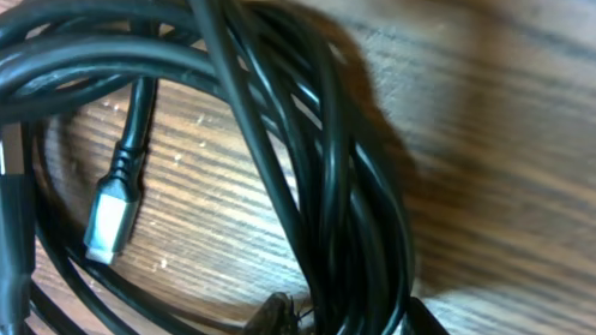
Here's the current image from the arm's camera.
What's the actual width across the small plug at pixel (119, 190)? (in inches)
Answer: For the small plug at pixel (119, 190), the width is 0.5in.
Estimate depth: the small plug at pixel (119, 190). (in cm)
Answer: The estimated depth of the small plug at pixel (119, 190) from the camera is 10.9cm.
